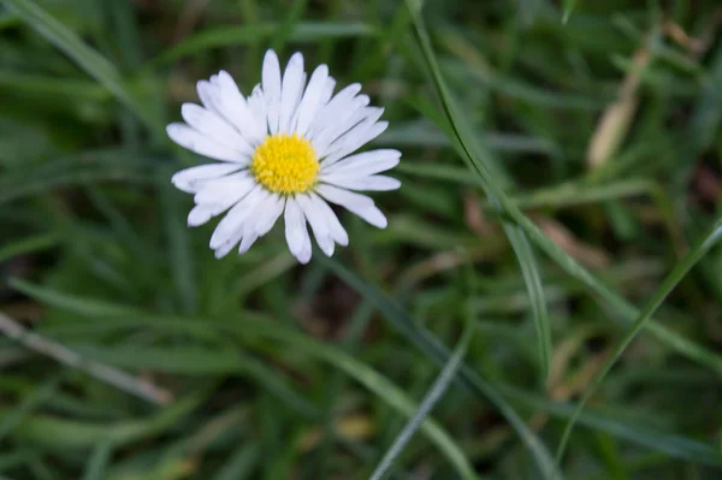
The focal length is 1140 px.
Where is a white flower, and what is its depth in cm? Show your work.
Pixel: (282, 156)
Edge pixels: (169, 135), (397, 161)
Size in the image = sqrt((397 - 169)**2 + (161 - 135)**2) = 229 px
True size ~ 2.3 cm
Depth = focal length * true size / size in the image = 1140 * 2.3 / 229 = 11.4 cm
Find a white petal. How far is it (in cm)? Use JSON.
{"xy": [272, 89], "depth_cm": 11.5}
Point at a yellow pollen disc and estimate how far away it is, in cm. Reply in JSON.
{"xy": [285, 164], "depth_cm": 11.5}
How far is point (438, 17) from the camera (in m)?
0.17
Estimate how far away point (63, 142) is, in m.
0.17
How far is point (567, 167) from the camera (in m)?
0.17
